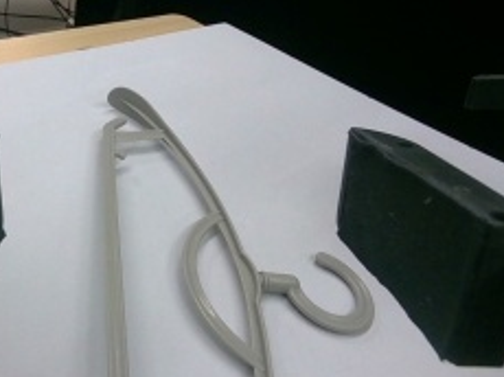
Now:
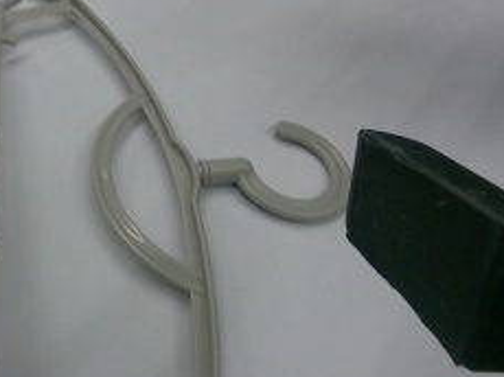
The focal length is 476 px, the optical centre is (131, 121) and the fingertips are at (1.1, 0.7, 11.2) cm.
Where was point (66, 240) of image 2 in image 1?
[163, 313]
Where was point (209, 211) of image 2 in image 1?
[266, 312]
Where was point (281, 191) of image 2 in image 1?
[320, 306]
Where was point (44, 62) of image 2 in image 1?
[142, 175]
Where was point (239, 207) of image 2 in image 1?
[288, 313]
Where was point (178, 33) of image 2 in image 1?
[243, 169]
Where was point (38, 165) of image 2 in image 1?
[141, 255]
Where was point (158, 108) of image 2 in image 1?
[230, 226]
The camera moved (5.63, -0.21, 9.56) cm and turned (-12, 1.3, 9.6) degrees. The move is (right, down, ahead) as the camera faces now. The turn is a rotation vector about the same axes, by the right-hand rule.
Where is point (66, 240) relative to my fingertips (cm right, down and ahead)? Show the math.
Match in image 1: (163, 313)
Lens distortion: small
Without the rotation = (163, 313) rotated by (12, -1.3, -9.6) degrees = (172, 198)
Parallax in x = 172 - 66 = 106 px
Pixels from centre = 172 - 131 = 41 px
Depth = (focal length × move right - pixels from centre × move ahead) / parallax = (476 × 5.63 - 41 × 9.56) / 106 = (2679.88 - 391.96) / 106 = 2287.92 / 106 = 21.6 cm
Right of the camera = (x - centre x) × depth / focal length = (66 - 131) × 21.6 / 476 = -2.9 cm
Down from the camera = (y - centre y) × depth / focal length = (240 - 121) × 21.6 / 476 = 5.4 cm
From the fingertips = (right, down, depth) - fingertips = (-2.9, 5.4, 21.6) - (1.1, 0.7, 11.2) = (-4.0, 4.7, 10.4) cm
Between the fingers? no
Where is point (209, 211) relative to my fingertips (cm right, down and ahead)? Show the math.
Match in image 1: (266, 312)
Lens distortion: small
Without the rotation = (266, 312) rotated by (12, -1.3, -9.6) degrees = (268, 181)
Parallax in x = 268 - 209 = 59 px
Pixels from centre = 268 - 131 = 137 px
Depth = (focal length × move right - pixels from centre × move ahead) / parallax = (476 × 5.63 - 137 × 9.56) / 59 = (2679.88 - 1309.72) / 59 = 1370.16 / 59 = 23.2 cm
Right of the camera = (x - centre x) × depth / focal length = (209 - 131) × 23.2 / 476 = 3.8 cm
Down from the camera = (y - centre y) × depth / focal length = (211 - 121) × 23.2 / 476 = 4.4 cm
From the fingertips = (right, down, depth) - fingertips = (3.8, 4.4, 23.2) - (1.1, 0.7, 11.2) = (2.7, 3.7, 12.0) cm
Between the fingers? no
